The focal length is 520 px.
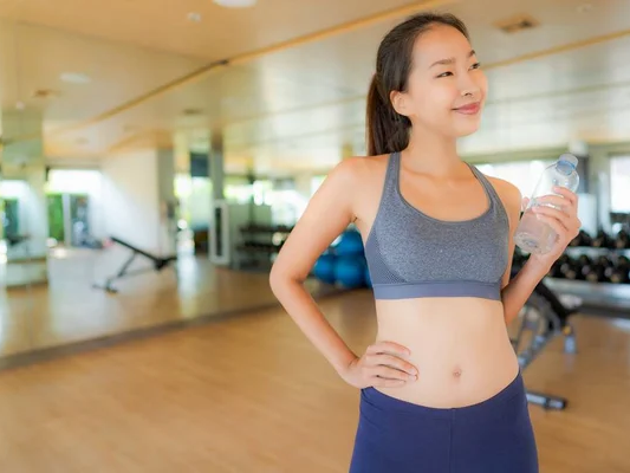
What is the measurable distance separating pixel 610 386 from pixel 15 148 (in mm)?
4754

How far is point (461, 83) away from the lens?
2.73 ft

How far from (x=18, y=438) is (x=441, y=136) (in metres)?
2.75

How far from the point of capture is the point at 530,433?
871 mm

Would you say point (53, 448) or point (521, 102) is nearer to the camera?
point (53, 448)

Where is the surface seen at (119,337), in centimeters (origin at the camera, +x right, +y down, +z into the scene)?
(-170, 88, 456)

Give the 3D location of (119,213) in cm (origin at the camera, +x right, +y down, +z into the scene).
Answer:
(-273, -32, 733)

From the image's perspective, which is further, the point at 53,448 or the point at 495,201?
the point at 53,448

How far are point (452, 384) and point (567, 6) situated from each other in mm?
3624

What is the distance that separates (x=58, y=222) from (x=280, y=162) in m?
4.12

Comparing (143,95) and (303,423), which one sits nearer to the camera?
(303,423)

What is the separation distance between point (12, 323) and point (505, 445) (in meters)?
4.57

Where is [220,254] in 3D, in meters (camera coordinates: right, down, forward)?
(-1.57, 0.30, 8.65)

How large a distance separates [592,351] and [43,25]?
189 inches

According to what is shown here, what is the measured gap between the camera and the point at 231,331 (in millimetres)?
4842

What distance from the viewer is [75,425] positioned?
2.81 m

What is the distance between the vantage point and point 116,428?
2761mm

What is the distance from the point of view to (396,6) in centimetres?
365

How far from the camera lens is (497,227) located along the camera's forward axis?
87cm

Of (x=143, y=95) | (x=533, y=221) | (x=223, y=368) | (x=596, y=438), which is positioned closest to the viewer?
(x=533, y=221)

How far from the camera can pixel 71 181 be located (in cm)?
558

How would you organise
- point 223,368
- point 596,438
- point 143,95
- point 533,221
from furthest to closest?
point 143,95, point 223,368, point 596,438, point 533,221

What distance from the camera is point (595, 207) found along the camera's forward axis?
21.8 feet
